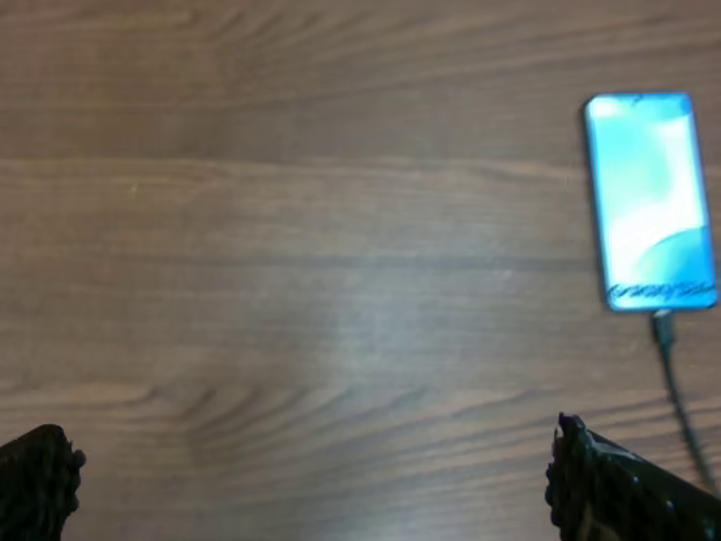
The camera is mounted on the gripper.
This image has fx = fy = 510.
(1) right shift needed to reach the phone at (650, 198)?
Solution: Yes
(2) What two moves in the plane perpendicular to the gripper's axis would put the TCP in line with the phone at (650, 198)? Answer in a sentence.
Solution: The sideways and vertical offset from the gripper's axis to the phone at (650, 198) is 23.6cm right and 3.8cm down.
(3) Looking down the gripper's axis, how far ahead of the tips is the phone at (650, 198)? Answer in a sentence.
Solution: Along the tool axis, the phone at (650, 198) sits beyond the tool tip by 27.2cm.
